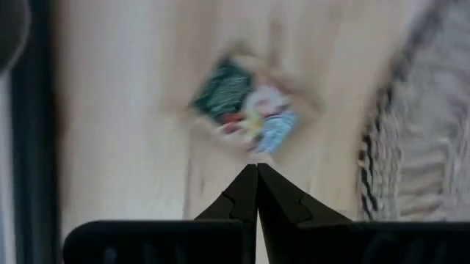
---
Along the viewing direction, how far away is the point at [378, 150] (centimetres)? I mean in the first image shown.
Looks like 16.1 cm.
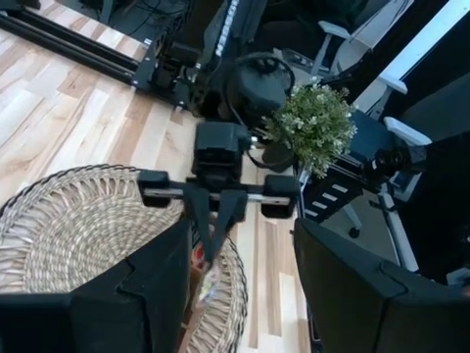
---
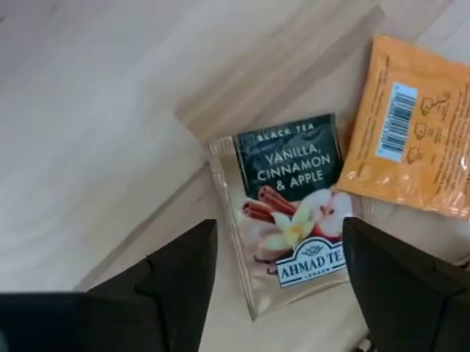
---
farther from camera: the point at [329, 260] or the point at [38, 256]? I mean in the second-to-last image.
That's the point at [38, 256].
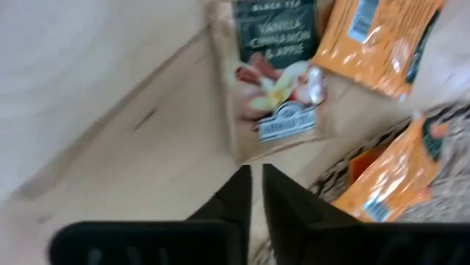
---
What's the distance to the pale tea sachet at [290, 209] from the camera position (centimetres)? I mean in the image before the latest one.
Its depth is about 12.7 cm.
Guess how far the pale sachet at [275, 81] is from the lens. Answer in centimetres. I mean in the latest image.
I'd estimate 11.4 cm.
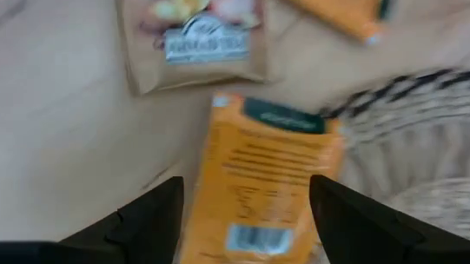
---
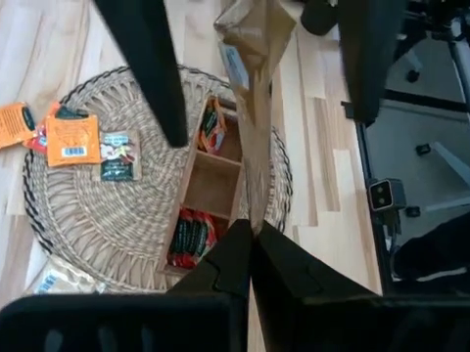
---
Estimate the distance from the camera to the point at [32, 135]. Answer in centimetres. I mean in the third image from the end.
It's 9.3 cm away.
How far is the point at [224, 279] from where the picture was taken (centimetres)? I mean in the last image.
Depth: 6.5 cm.
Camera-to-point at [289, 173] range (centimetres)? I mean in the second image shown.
That's 77.2 cm.
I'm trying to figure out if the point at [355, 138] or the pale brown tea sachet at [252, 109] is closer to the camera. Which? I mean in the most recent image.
the pale brown tea sachet at [252, 109]
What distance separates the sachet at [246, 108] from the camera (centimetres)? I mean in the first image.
The camera is 15.9 cm from the sachet at [246, 108].
